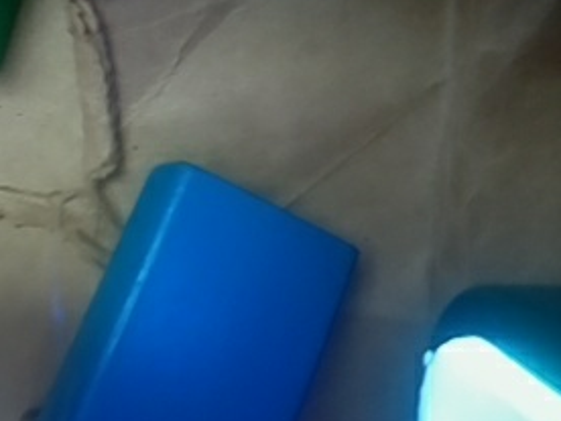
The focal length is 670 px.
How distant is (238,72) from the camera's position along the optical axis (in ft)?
0.338

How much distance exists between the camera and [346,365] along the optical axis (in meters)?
0.112

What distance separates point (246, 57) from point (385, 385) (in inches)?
2.19

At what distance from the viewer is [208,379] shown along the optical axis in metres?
0.089

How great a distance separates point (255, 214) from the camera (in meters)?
0.091

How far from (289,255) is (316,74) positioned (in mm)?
29

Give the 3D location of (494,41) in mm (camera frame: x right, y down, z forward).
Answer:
(32, -25, 104)

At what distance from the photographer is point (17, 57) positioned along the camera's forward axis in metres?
0.102

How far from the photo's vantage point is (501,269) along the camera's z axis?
11.0 cm

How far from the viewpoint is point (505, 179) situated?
108 mm

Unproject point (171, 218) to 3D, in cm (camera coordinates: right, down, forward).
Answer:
(-1.4, 0.1, 8.6)

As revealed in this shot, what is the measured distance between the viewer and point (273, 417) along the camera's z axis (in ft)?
0.308

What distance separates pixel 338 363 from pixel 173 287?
0.120 ft

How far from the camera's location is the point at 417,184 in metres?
0.108

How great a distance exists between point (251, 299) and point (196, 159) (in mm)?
25

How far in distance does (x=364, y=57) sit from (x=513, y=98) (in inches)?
0.89

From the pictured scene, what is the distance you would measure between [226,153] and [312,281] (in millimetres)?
24

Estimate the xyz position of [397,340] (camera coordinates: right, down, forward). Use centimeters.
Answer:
(1.8, 2.0, 11.2)
